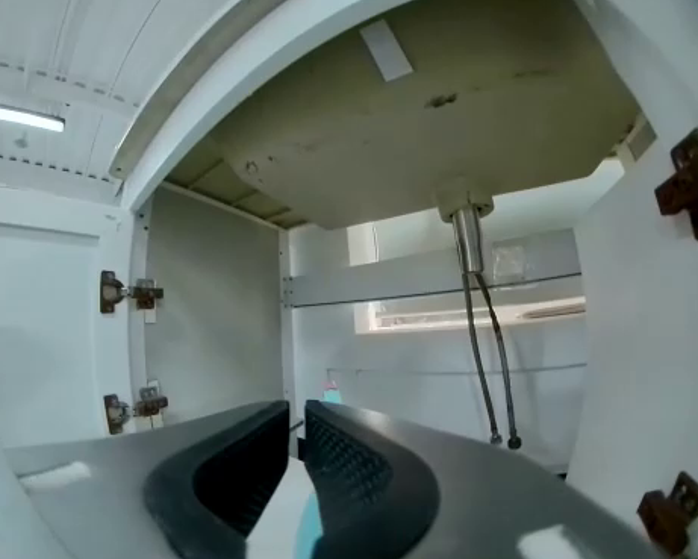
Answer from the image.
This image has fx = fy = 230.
- depth to the spot at (176, 364): 0.32 meters
- distance from camera to the spot at (252, 158): 0.23 meters
- the spot at (468, 197) to the spot at (176, 364) dist: 0.53 meters
- the spot at (385, 274) depth: 0.52 meters
- distance camera to the spot at (468, 197): 0.29 meters
